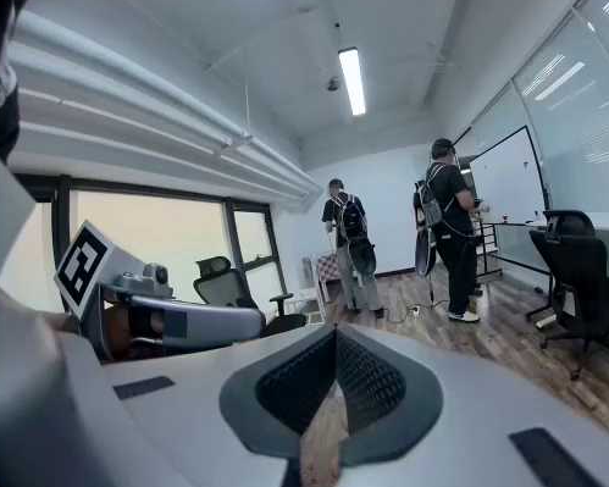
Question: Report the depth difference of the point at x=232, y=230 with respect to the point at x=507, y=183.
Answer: approximately 4 ft

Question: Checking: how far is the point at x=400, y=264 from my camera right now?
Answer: approximately 11 ft

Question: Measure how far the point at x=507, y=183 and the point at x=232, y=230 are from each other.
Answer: approximately 11 ft

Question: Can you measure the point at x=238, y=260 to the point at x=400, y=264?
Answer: approximately 10 ft

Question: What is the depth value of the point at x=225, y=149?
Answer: approximately 5 ft

